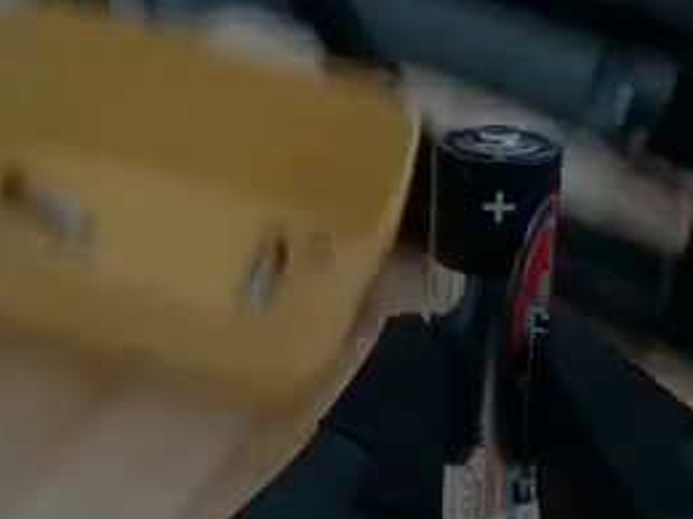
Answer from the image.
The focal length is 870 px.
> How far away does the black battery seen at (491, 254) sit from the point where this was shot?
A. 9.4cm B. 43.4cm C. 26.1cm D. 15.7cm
A. 9.4cm
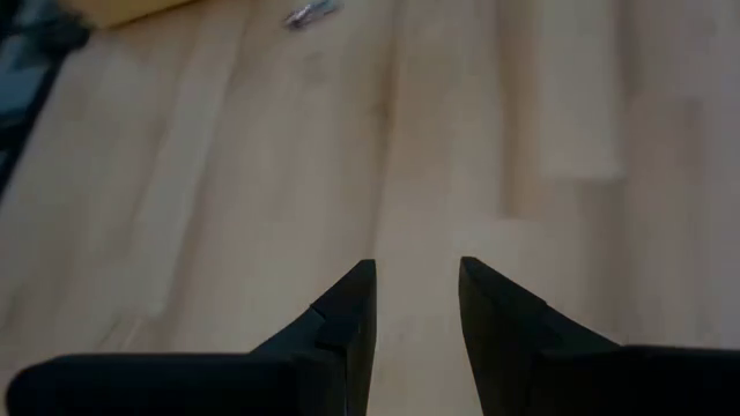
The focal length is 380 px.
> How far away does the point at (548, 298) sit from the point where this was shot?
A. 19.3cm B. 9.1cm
A. 19.3cm
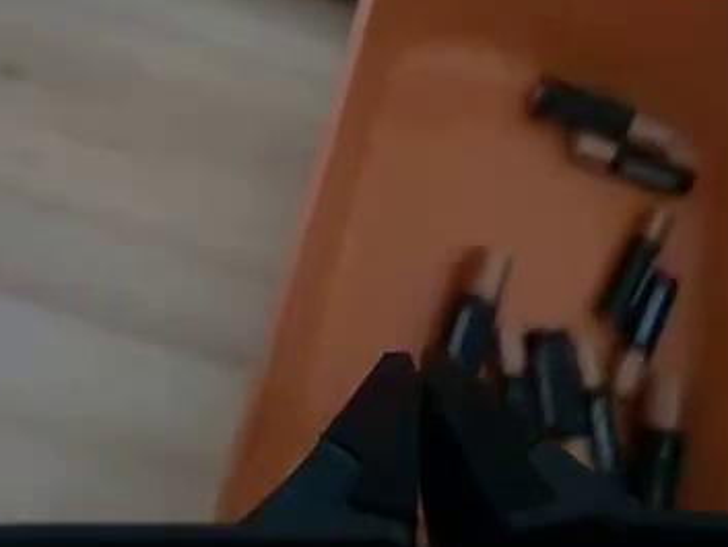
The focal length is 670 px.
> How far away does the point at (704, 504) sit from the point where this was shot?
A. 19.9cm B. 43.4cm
A. 19.9cm
